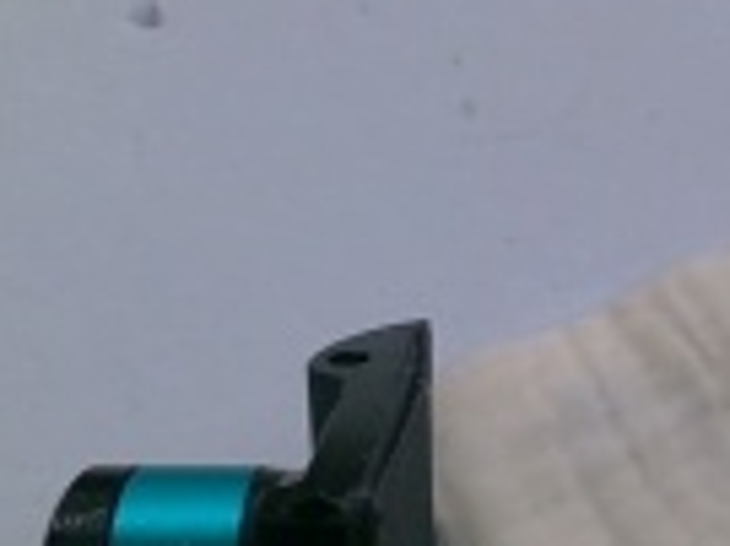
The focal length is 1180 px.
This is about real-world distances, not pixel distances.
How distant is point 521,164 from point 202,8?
66mm

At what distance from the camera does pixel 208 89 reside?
0.206 metres

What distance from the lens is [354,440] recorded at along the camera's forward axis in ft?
0.272

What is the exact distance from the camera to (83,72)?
20.8cm

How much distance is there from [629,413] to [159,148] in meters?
0.087

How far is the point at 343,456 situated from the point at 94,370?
0.096m

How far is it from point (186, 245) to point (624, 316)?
0.222 feet

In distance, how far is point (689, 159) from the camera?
7.89 inches

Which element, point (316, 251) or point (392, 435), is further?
point (316, 251)

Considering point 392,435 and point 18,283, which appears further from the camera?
point 18,283

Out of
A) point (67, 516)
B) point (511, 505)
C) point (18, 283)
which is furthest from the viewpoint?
point (18, 283)

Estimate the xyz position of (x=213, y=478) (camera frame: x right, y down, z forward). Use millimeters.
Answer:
(-10, 15, 84)

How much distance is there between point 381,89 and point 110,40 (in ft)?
0.155

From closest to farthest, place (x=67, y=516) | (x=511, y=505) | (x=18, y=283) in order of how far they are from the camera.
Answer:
(x=67, y=516) < (x=511, y=505) < (x=18, y=283)

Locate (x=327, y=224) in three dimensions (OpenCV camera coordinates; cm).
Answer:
(-0.5, -0.7, 18.8)

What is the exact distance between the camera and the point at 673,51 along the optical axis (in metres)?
0.219

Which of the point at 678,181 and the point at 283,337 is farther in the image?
the point at 678,181

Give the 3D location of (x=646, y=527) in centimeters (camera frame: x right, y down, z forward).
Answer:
(3.8, 3.5, 15.5)

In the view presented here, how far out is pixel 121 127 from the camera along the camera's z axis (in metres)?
0.200

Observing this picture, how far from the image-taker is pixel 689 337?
0.176 metres

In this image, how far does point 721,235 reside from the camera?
19.0 centimetres

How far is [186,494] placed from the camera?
0.083 metres

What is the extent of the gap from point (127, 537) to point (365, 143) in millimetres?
127
